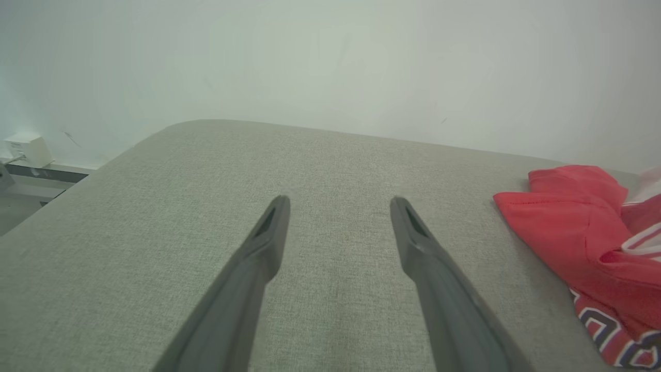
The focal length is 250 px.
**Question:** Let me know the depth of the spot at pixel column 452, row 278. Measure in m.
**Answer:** ~0.070 m

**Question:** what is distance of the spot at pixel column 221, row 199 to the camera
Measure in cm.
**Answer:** ~26.2 cm

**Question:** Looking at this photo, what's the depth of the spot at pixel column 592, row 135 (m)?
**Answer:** ~0.620 m

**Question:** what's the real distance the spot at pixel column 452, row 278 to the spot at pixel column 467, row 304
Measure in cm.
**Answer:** ~0.8 cm

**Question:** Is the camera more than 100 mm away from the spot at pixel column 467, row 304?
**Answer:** No

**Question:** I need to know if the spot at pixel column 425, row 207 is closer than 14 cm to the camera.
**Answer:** No

